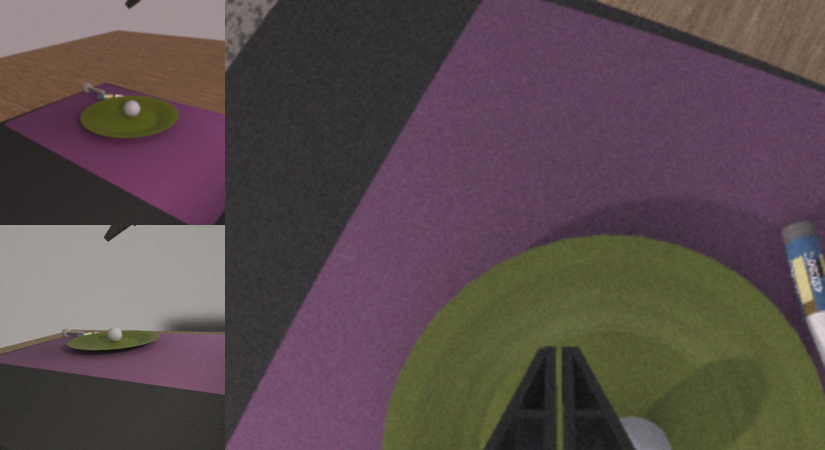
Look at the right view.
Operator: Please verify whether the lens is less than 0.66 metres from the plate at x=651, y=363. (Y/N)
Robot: Y
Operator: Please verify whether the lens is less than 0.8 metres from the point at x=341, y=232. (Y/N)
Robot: Y
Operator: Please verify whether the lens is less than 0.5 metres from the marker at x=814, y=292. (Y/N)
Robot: Y
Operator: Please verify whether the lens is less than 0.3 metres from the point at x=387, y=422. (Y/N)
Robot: N
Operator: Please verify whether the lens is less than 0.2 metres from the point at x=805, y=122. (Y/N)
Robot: N
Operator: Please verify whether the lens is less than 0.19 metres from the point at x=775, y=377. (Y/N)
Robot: N
